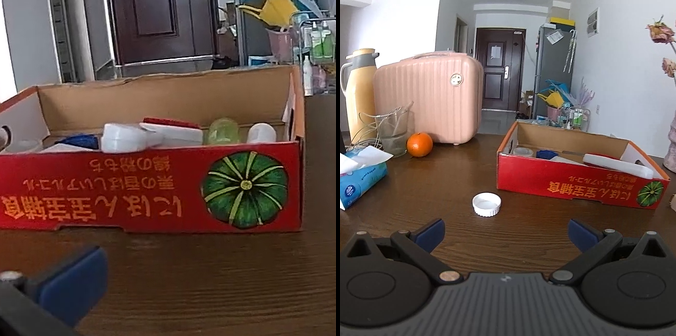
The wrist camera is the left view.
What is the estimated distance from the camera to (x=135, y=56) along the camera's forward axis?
4813mm

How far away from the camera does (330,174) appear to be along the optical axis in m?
0.379

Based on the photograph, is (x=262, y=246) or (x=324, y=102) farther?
(x=324, y=102)

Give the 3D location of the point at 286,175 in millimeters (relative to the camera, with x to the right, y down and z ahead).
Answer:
(76, 5, 287)

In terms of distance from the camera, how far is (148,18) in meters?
4.632

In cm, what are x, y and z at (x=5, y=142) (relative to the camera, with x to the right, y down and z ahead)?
(-18.7, -2.6, 49.6)

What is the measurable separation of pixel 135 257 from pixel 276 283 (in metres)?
0.101

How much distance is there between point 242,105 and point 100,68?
13.581 feet

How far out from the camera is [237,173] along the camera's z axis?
0.294 meters

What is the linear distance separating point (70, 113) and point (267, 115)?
0.242 m

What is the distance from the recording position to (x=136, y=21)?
15.279ft

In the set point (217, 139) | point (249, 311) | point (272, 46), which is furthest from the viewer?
point (272, 46)

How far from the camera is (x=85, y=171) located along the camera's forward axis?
0.321 m

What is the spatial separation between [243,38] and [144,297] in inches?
114.75

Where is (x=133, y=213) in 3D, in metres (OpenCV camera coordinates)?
(-0.025, 0.033, 0.329)

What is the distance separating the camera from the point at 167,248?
31.6 centimetres

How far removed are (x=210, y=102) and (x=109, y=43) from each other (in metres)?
4.487

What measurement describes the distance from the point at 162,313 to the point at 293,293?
0.077m

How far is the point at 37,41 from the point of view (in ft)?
10.423

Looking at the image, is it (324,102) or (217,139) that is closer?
(217,139)

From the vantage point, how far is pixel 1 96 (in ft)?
9.348

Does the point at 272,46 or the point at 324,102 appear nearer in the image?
the point at 324,102

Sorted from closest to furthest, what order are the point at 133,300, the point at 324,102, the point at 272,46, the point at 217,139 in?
the point at 133,300
the point at 217,139
the point at 324,102
the point at 272,46
